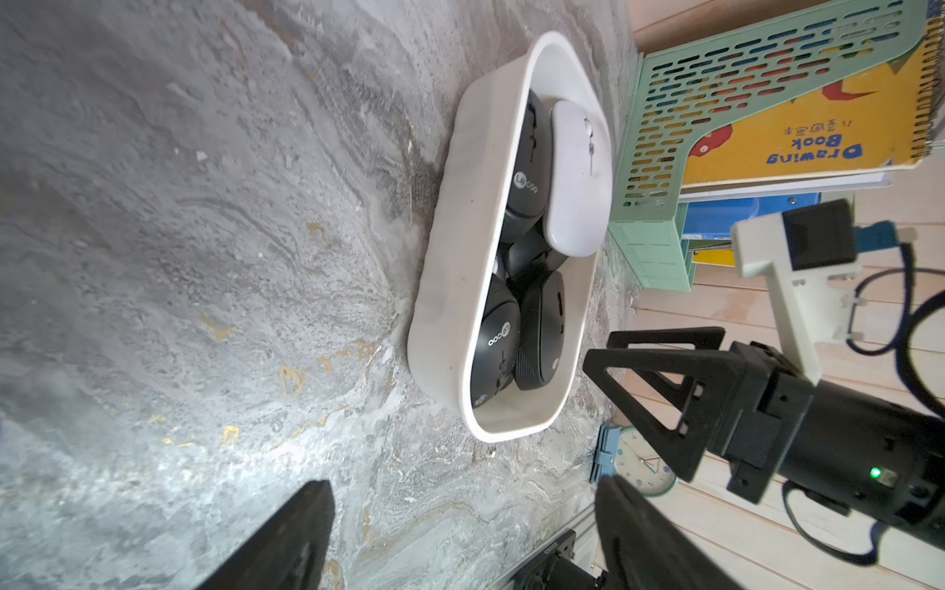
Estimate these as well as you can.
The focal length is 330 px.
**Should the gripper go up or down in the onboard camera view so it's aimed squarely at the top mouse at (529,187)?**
up

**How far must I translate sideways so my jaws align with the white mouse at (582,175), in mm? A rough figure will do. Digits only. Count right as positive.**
88

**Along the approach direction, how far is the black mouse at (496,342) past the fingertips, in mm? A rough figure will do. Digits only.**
113

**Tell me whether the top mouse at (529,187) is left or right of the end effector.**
right

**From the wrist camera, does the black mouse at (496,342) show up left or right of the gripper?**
right

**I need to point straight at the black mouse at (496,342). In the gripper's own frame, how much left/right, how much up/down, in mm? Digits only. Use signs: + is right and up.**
(21, -28)

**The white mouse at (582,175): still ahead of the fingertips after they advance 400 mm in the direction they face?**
No.

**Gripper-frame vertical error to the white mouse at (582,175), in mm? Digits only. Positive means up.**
56

